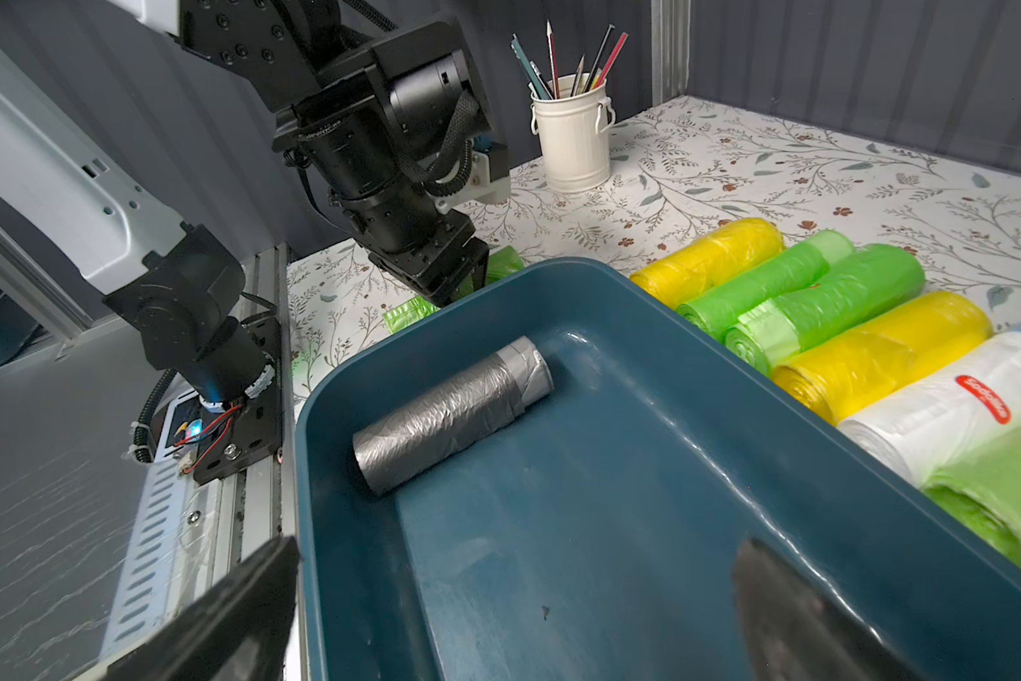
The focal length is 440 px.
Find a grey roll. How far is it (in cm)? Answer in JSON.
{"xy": [471, 405], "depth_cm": 31.2}
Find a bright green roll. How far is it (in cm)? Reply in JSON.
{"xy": [813, 255], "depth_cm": 34.8}
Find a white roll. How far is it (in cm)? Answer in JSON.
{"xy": [1016, 377], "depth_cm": 23.8}
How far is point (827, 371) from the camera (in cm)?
26.9
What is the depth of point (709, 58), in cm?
74.3
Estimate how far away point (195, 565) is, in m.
0.31
